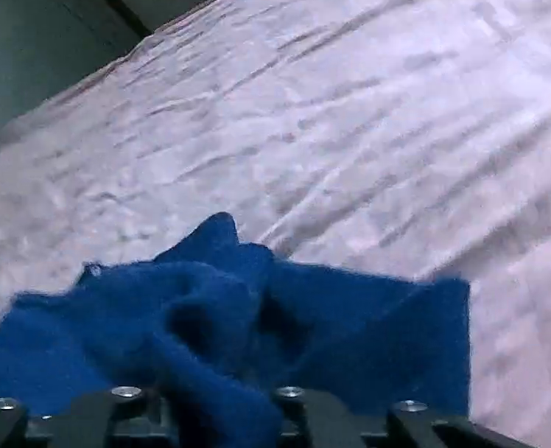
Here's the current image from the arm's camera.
> depth of the blue garment @ x=212, y=325
147mm.
> Determine whether the pink sheet @ x=471, y=96 is positioned at a distance of less than 89mm from the camera. True or false?
False.
> Note to self: check how much farther the spot at pixel x=325, y=236 is from the camera than the spot at pixel x=443, y=343.
73mm.
> Give me the depth of the spot at pixel x=380, y=106.
238mm.
> The spot at pixel x=285, y=107 is how far from the camera?
288mm.
> The pink sheet @ x=471, y=96 to the spot at pixel x=380, y=106, how far?
45mm.
> Judging from the image, how far is the blue garment @ x=212, y=325 from the spot at pixel x=227, y=73?
254mm.
> Say how far the spot at pixel x=57, y=254 is from the spot at pixel x=325, y=236.
209mm.
